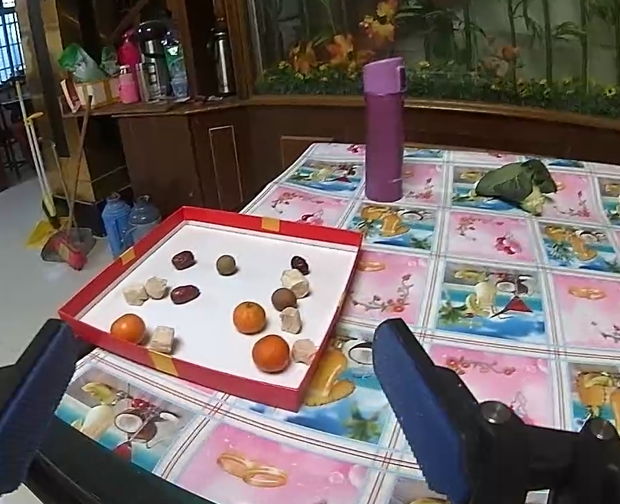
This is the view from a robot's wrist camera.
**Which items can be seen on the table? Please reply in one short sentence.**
The table holds a shallow box of small orange fruits, dark red and round brownish items and pale chunks, along with a bottle and a leafy green vegetable.

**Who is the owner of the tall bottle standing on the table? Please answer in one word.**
Unknown

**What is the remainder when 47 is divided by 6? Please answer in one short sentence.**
The remainder is 5.

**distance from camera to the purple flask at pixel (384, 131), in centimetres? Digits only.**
60.3

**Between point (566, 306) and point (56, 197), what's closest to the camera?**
point (566, 306)

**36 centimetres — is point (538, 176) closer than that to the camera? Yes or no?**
no

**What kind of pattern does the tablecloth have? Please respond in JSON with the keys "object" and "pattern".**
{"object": "tablecloth", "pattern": "colourful squares with printed pictures, separated by striped lines"}

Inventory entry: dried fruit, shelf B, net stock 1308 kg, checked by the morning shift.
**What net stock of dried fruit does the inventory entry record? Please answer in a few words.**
1308 kg

